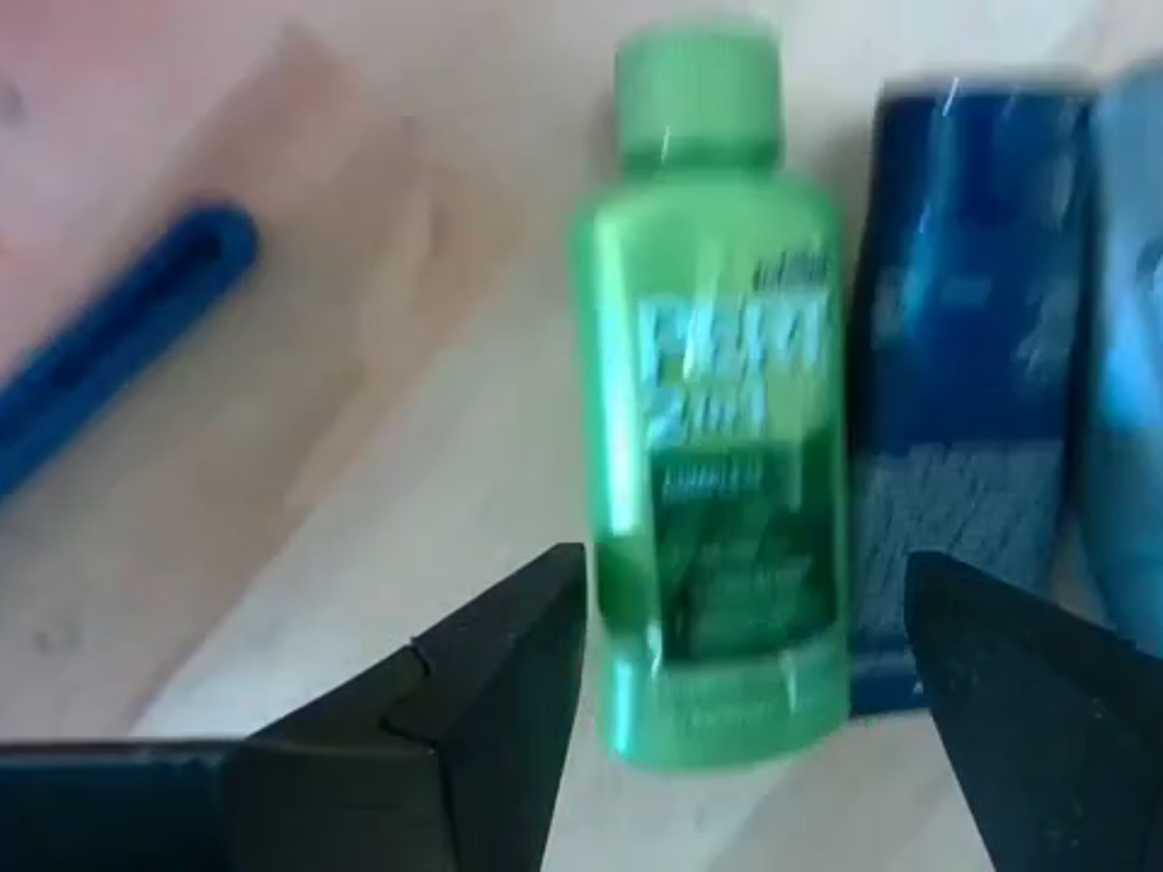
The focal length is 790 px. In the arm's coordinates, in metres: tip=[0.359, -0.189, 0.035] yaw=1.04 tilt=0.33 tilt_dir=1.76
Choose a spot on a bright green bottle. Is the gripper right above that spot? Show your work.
Bright green bottle: pixel (708, 415)
Going straight down, the gripper lands at: (750, 580)
Error right in the picture ≈ -0.008 m
Error up in the picture ≈ 0.024 m
Picture right, in the arm's axes = (cos(yaw), sin(yaw)) = (cos(1.04), sin(1.04)) = (0.506, 0.862)
Picture up, in the arm's axes = (-sin(yaw), cos(yaw)) = (-0.862, 0.506)
Move = error right · picture right + error up · picture up = -0.008 · (0.506, 0.862) + 0.024 · (-0.862, 0.506) = (-0.025, 0.005) m
New position = tip + move = (0.359, -0.189) + (-0.025, 0.005) = (0.334, -0.184) m
Length of the move = √((-0.025)² + 0.005²) = 0.025 m
Lined up (within 0.02 m)? 0.025 ≥ 0.02, so no
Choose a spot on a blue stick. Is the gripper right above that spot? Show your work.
Blue stick: pixel (64, 386)
Going straight down, the gripper lands at: (750, 580)
Error right in the picture ≈ -0.089 m
Error up in the picture ≈ 0.028 m
Picture right, in the arm's axes = (cos(yaw), sin(yaw)) = (cos(1.04), sin(1.04)) = (0.506, 0.862)
Picture up, in the arm's axes = (-sin(yaw), cos(yaw)) = (-0.862, 0.506)
Move = error right · picture right + error up · picture up = -0.089 · (0.506, 0.862) + 0.028 · (-0.862, 0.506) = (-0.069, -0.063) m
New position = tip + move = (0.359, -0.189) + (-0.069, -0.063) = (0.290, -0.252) m
Length of the move = √((-0.069)² + (-0.063)²) = 0.093 m
Lined up (within 0.02 m)? 0.093 ≥ 0.02, so no
